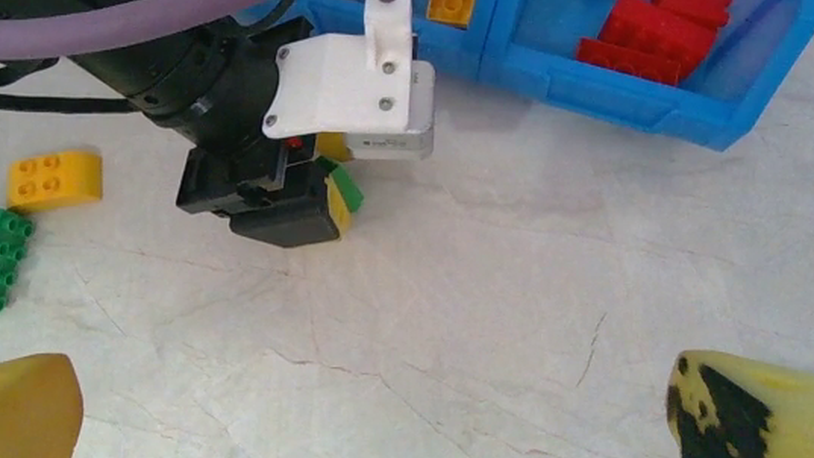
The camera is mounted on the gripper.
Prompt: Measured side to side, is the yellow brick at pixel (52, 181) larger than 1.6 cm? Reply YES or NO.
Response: YES

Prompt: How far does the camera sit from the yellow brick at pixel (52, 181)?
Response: Close to 38.4 cm.

